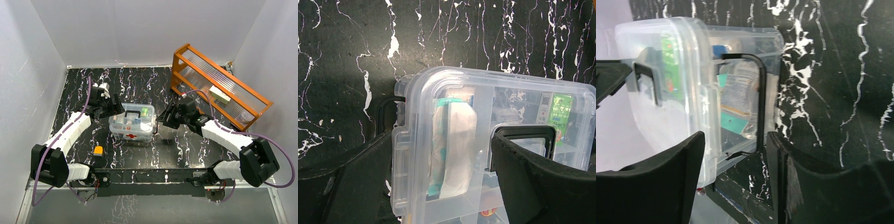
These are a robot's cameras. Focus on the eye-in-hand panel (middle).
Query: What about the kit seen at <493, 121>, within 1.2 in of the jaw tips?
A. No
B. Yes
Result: A
